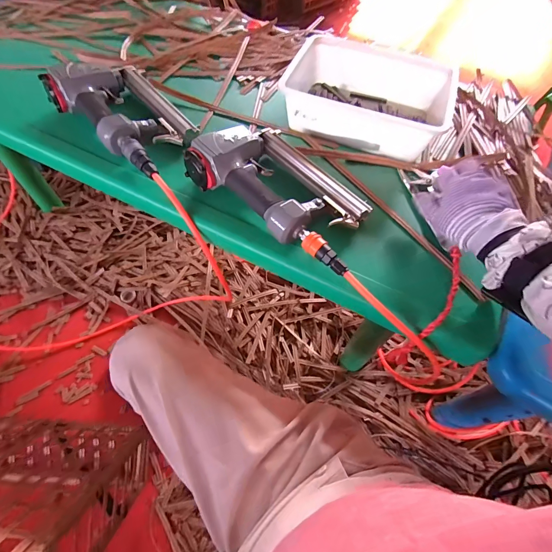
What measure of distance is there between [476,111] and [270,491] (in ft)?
2.40

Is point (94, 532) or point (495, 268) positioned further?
point (94, 532)

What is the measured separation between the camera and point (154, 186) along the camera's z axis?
0.48 m

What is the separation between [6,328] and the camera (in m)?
0.86

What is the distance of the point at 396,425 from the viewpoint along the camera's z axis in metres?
0.74

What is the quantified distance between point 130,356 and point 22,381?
620 millimetres

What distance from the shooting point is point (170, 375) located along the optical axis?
1.282 ft

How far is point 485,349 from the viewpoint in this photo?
0.39 meters

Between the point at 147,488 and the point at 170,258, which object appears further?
the point at 170,258

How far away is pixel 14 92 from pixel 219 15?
49.7cm

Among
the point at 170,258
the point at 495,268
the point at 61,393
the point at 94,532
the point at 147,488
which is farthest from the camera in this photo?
the point at 170,258

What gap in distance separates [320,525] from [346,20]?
234.2cm

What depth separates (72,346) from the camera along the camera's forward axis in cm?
85.3

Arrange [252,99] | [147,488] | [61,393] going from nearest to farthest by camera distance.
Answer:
[252,99] < [147,488] < [61,393]

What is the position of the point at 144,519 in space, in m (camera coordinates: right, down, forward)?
(-0.267, 0.494, 0.649)

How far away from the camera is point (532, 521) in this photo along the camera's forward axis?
0.15 meters

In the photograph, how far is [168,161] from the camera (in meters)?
0.50

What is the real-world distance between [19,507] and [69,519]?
0.271 feet

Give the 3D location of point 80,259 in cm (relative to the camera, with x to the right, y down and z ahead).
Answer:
(-58.3, -4.8, 95.4)

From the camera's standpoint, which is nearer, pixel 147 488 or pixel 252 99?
pixel 252 99

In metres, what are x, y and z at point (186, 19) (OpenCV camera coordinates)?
(-0.212, -0.604, 0.753)

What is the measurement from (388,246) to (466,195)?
4.70 inches

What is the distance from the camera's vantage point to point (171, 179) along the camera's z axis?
489 millimetres
